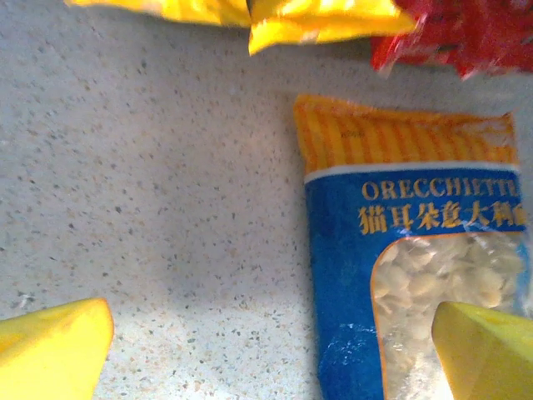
end effector line-up move for the yellow boxes @ (317, 22) - 0.9 inches to the right; 3.1 inches up
the red box @ (449, 33) offset from gripper (L/R) - 4.1 inches to the right
the blue bag @ (400, 267) left-right relation to gripper - Right
fingers to the yellow boxes @ (317, 22) forward along the gripper's pointing direction - 4.8 inches
fingertip approach offset of the red box @ (449, 33) - 5.9 inches
